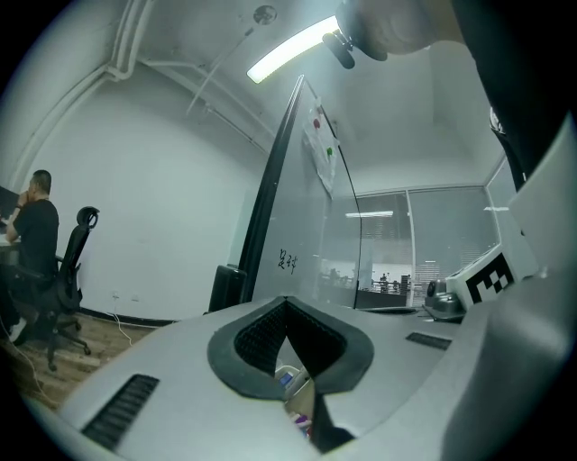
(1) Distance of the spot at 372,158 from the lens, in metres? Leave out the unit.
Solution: 1.91
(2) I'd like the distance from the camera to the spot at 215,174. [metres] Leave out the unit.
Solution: 1.83
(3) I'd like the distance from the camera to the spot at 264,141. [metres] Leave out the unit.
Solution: 2.39
